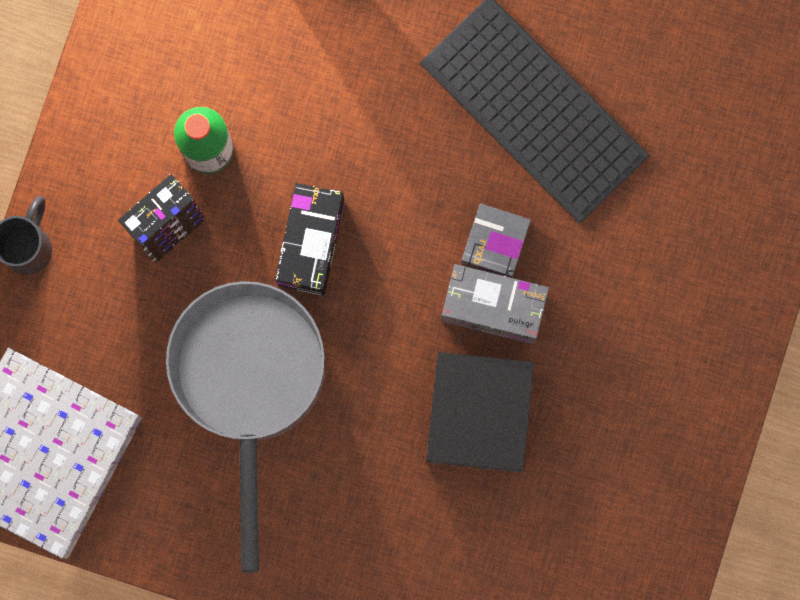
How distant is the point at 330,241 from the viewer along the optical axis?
3.06 meters

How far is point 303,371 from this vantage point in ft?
10.23

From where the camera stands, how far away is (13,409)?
3066 mm

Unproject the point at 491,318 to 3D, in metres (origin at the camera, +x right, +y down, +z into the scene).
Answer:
(0.117, 0.024, 3.052)

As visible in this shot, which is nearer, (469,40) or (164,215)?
(164,215)

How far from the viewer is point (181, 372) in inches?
122.73

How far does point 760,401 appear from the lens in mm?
3115

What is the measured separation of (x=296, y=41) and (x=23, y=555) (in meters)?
1.09

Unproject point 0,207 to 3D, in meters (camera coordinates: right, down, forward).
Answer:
(-0.649, -0.150, 3.871)

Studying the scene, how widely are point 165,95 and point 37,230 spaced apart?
0.26 meters

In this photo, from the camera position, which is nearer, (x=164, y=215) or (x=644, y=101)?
(x=164, y=215)

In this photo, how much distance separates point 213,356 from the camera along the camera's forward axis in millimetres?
3120

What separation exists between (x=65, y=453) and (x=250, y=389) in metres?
0.25

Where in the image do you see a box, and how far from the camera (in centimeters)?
(310, 239), 306.6 centimeters

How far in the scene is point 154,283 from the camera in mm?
3134

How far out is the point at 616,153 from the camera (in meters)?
3.13

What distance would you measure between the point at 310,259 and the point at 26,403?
16.14 inches
